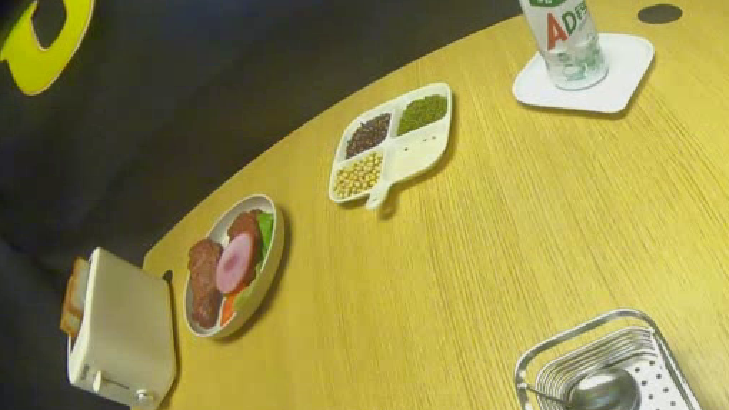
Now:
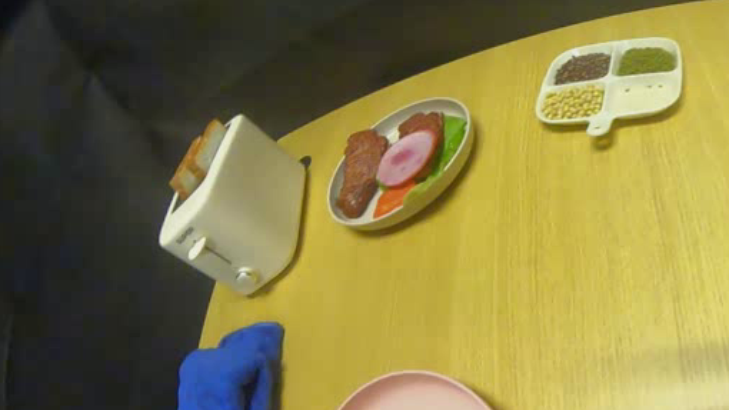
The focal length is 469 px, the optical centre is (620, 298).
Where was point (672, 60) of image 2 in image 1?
[444, 106]
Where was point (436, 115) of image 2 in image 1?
[254, 212]
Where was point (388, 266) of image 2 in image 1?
[243, 367]
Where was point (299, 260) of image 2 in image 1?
[181, 373]
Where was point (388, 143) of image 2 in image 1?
[221, 249]
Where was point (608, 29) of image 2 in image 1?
[390, 86]
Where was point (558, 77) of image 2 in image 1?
[347, 150]
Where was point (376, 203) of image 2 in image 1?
[222, 310]
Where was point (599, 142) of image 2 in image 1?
[382, 211]
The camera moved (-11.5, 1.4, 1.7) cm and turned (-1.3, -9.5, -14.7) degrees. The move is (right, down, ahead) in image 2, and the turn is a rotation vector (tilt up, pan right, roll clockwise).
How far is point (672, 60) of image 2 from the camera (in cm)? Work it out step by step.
Match in image 1: (444, 106)
Lens distortion: too large to triangulate
Depth ≈ 48.4 cm
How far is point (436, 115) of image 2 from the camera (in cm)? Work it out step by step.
Match in image 1: (254, 212)
Lens distortion: too large to triangulate
Depth ≈ 51.7 cm
